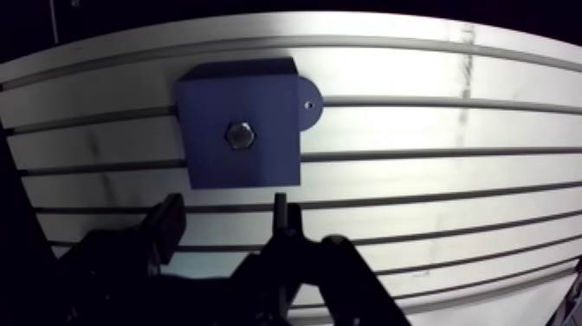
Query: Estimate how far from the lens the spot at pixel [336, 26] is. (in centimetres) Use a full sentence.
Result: The distance from the camera to the spot at pixel [336, 26] is 23.6 cm.
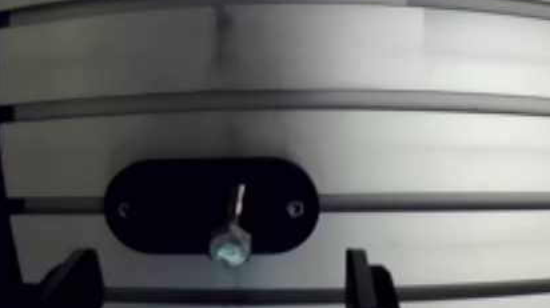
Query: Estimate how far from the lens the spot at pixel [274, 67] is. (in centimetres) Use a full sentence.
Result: The distance from the camera to the spot at pixel [274, 67] is 23.5 cm.
